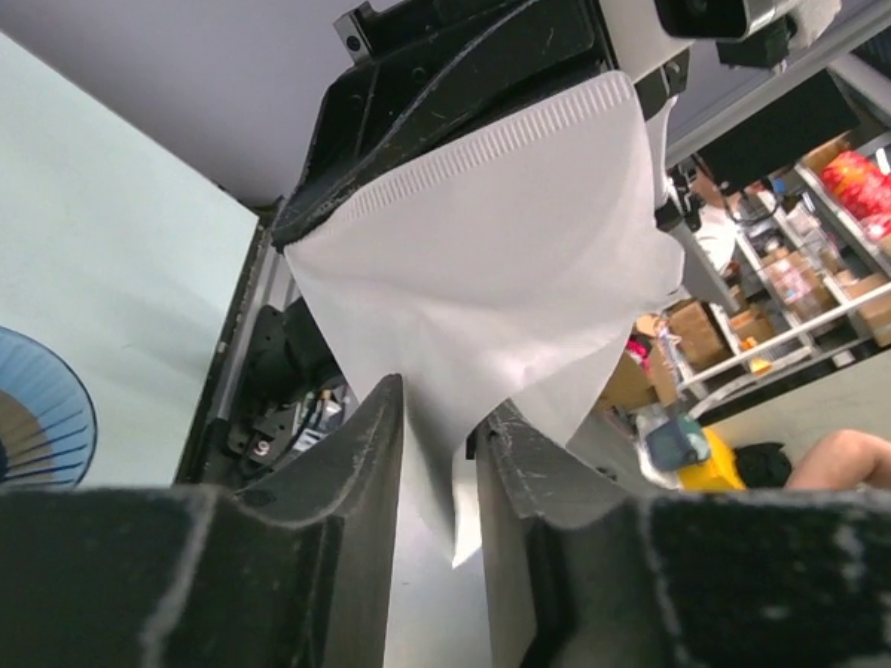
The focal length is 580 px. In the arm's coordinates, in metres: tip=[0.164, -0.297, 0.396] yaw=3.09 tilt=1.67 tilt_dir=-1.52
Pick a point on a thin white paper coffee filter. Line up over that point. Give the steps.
Thin white paper coffee filter: pixel (504, 258)
Going straight down, the gripper lands at: (438, 384)
Gap right in the image: about -0.005 m (measured parallel to the ground, though from here the point appears right of the landing spot)
Gap up in the image: about 0.022 m
Image right, in the arm's axes = (cos(yaw), sin(yaw)) = (cos(3.09), sin(3.09)) = (-0.999, 0.052)
Image up, in the arm's axes = (-sin(yaw), cos(yaw)) = (-0.052, -0.999)
Move = gap right * image right + gap up * image up = -0.005 * (-0.999, 0.052) + 0.022 * (-0.052, -0.999) = (0.004, -0.022) m
New position = tip + move = (0.164, -0.297) + (0.004, -0.022) = (0.168, -0.319) m
Length of the move = sqrt(0.004^2 + (-0.022)^2) = 0.022 m
Already lined up (within 0.02 m)? 0.022 >= 0.02, so no
